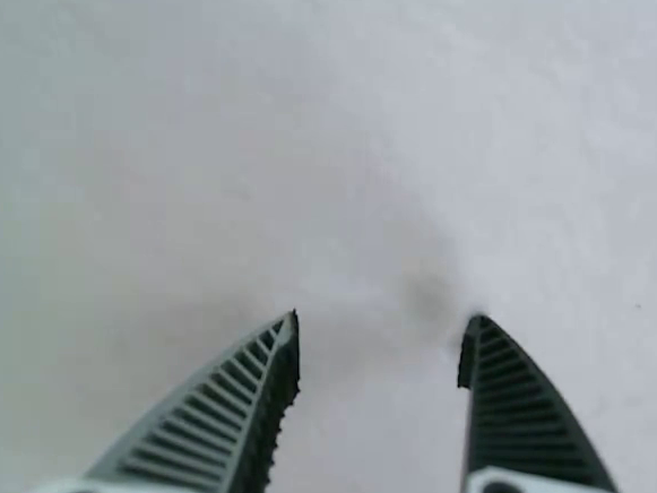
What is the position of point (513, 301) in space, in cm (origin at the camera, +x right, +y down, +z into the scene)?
(4.8, 1.4, 13.2)

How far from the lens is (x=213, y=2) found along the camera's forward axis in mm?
121

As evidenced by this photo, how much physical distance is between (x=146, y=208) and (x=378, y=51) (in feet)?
0.234

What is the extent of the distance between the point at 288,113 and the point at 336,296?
49mm

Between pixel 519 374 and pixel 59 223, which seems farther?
pixel 59 223

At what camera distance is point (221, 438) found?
3.54 inches

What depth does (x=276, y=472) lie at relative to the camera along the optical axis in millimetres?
150

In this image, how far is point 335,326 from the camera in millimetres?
138

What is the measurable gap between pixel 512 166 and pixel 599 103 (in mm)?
24

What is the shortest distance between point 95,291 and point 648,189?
0.144 meters

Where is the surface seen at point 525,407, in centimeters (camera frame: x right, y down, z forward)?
(3.6, 3.0, 9.5)

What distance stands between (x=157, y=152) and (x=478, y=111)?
0.264 ft

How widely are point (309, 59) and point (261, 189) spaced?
3.4 centimetres

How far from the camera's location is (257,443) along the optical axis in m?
0.093

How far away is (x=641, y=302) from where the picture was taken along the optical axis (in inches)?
5.08

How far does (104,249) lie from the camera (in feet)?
0.454

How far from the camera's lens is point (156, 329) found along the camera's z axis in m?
0.143

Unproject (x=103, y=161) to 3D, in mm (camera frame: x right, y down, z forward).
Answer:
(-58, -22, 132)

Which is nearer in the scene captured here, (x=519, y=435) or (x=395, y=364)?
(x=519, y=435)

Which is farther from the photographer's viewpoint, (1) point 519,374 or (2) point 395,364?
(2) point 395,364

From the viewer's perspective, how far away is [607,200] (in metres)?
0.124
